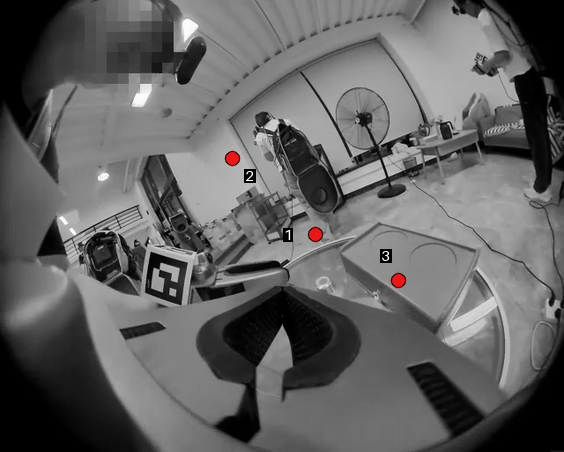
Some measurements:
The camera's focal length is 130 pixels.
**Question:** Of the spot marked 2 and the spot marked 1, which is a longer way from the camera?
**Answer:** the spot marked 2

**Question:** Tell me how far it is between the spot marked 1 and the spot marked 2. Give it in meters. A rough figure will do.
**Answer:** about 2.4m

